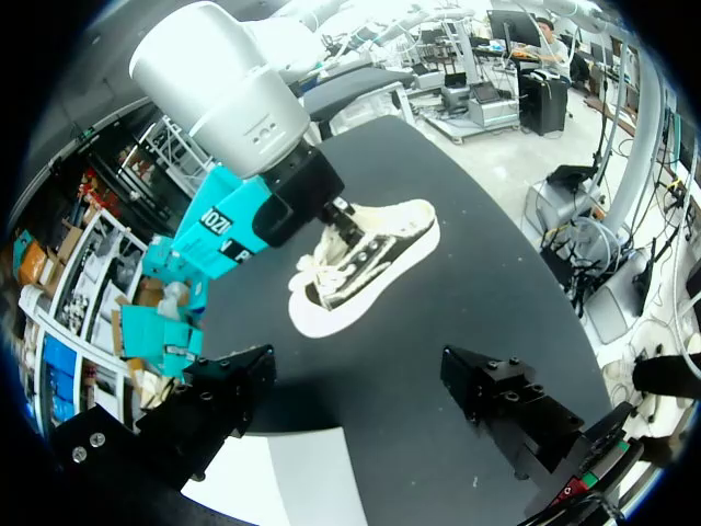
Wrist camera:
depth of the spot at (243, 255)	503 mm.
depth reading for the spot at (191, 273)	1710 mm.
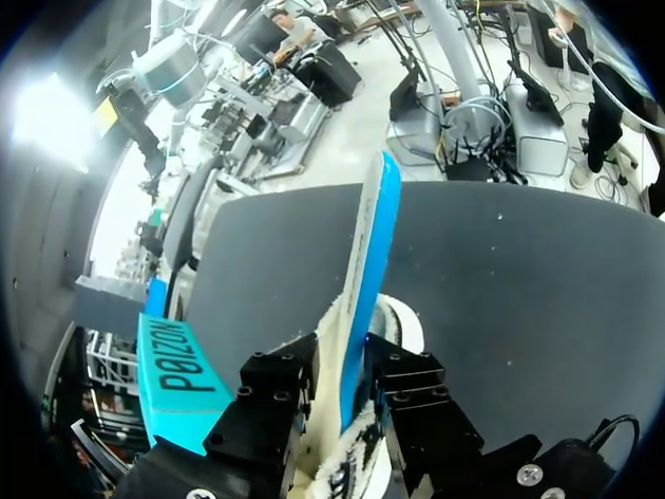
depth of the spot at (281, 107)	1590 mm.
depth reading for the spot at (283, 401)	62 mm.
